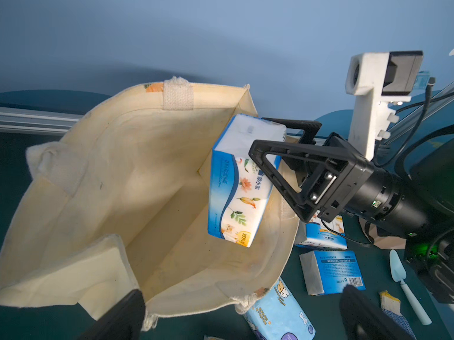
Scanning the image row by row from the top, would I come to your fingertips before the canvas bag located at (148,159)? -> no
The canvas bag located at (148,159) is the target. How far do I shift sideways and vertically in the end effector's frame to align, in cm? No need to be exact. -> left: 15, down: 4
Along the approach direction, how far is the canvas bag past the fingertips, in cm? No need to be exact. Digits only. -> 23
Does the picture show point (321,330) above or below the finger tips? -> below
